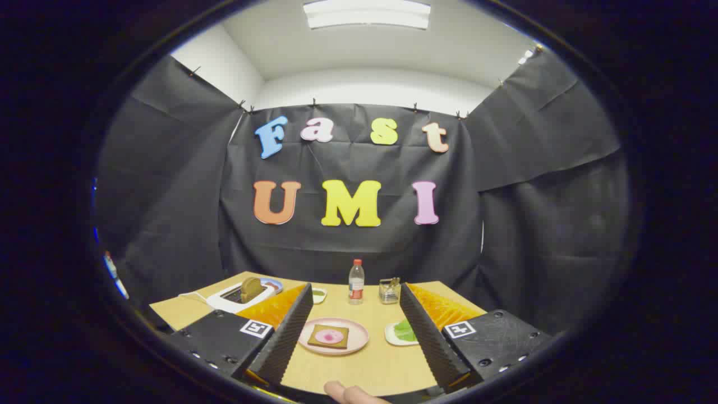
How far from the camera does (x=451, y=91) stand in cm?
125.2

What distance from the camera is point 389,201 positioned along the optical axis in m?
1.105

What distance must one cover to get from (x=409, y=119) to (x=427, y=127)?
15.2 cm

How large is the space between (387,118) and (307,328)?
144.9 cm

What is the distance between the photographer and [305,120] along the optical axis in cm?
114.5

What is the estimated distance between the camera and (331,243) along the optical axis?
3.432 feet

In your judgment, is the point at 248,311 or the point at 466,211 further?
the point at 466,211

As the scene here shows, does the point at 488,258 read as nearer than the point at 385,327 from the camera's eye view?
No

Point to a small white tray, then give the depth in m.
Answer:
(391, 336), 0.403 m

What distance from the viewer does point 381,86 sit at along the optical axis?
4.106 feet

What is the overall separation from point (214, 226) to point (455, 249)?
62.07 inches

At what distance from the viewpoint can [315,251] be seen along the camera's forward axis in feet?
3.368

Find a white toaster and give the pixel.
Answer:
(233, 299)

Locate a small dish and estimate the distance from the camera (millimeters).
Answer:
(319, 294), 714 millimeters

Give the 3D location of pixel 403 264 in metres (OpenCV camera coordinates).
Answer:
(0.241, 0.409, 1.052)

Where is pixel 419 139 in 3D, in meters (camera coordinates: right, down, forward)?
(0.392, -0.538, 1.151)

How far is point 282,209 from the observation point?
3.441ft

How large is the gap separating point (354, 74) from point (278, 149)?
1.142 m

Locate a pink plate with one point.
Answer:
[307,344]

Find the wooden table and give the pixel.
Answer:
(370,364)

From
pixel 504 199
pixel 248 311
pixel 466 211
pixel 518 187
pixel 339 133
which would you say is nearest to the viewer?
pixel 248 311

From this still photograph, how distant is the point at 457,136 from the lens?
1.116 metres

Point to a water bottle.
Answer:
(357, 282)
